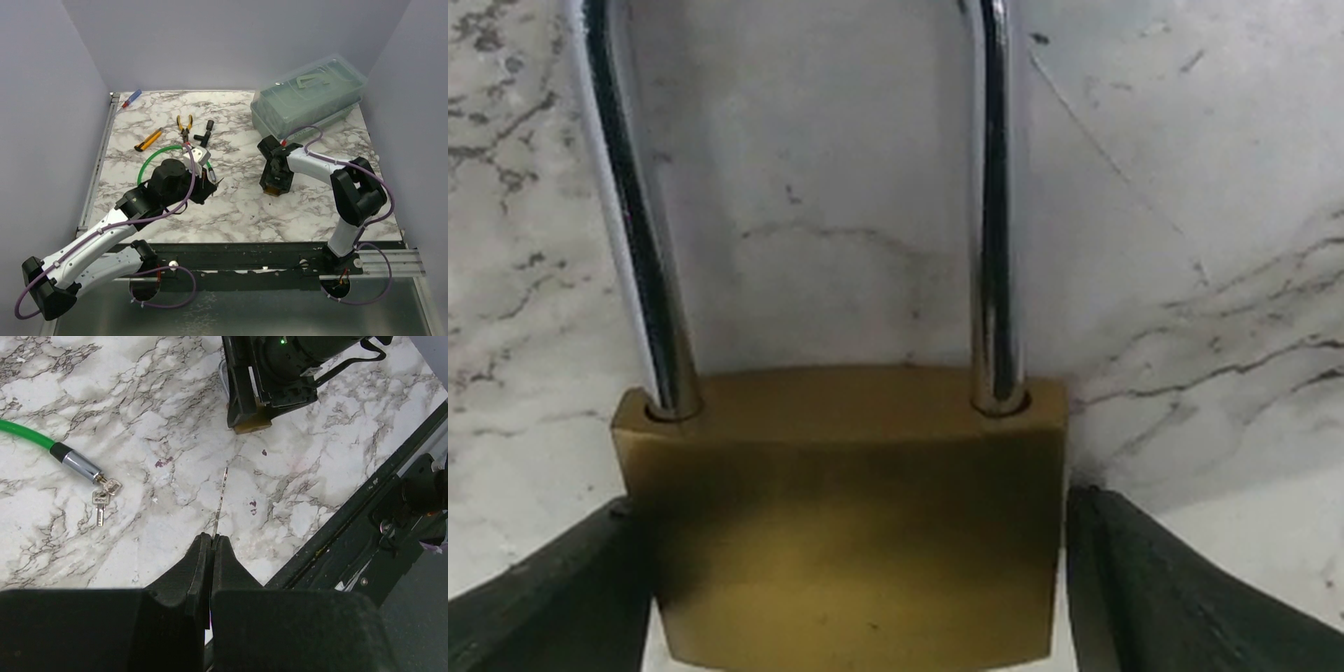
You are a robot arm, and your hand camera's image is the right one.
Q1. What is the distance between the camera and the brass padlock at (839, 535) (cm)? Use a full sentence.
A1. The distance between the lens and the brass padlock at (839, 535) is 13.0cm.

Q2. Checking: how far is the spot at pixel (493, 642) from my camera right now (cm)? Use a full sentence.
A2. From the lens, the spot at pixel (493, 642) is about 9.0cm away.

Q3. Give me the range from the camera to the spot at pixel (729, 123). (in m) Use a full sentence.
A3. The camera is separated from the spot at pixel (729, 123) by 0.116m.

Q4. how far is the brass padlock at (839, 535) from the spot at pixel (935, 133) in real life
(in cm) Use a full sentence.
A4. The spot at pixel (935, 133) and the brass padlock at (839, 535) sit about 5.2cm from each other.

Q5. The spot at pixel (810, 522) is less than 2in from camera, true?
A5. No

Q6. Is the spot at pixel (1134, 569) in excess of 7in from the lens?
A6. No

